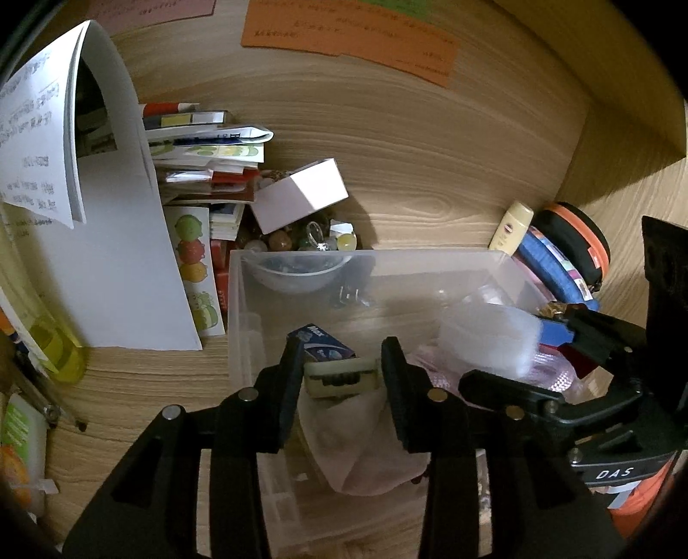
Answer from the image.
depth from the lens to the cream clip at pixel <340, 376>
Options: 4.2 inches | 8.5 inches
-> 4.2 inches
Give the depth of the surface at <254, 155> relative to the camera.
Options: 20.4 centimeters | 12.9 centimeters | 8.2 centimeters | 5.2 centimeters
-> 12.9 centimeters
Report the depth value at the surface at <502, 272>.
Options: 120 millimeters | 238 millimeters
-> 238 millimeters
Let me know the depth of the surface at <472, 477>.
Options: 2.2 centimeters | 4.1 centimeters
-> 4.1 centimeters
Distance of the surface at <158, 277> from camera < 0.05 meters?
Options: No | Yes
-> No
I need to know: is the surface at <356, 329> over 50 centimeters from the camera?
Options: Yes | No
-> No
